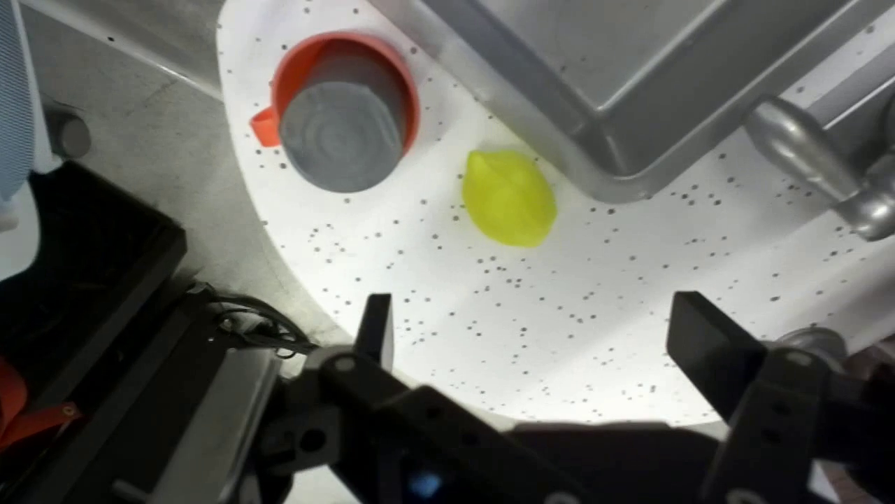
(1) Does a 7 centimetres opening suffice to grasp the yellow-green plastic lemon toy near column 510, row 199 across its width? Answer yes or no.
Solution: yes
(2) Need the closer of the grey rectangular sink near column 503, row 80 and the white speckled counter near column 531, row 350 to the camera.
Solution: the grey rectangular sink
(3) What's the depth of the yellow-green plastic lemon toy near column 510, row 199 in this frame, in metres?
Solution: 0.224 metres
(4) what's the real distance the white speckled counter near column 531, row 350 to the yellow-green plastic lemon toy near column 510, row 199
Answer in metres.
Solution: 0.128 metres
